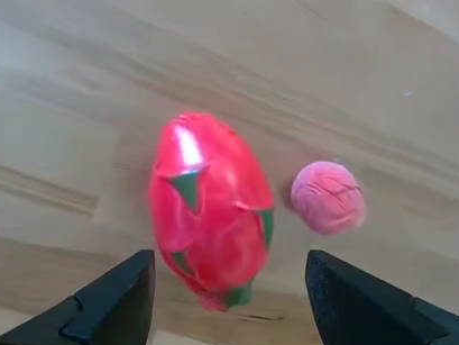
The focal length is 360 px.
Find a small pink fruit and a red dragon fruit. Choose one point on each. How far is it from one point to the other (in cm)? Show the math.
Small pink fruit: at (327, 197), depth ≈ 14.7 cm
Red dragon fruit: at (211, 210), depth ≈ 11.9 cm
Difference across the image ≈ 4.7 cm
Depth difference = 14.7 − 11.9 = 2.8 cm
Straight-line distance = √(difference across the image² + depth difference²) = √(4.7² + 2.8²) = 5.5 cm
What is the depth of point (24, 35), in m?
0.14
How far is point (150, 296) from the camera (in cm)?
9.8
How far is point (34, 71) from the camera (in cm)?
14.2
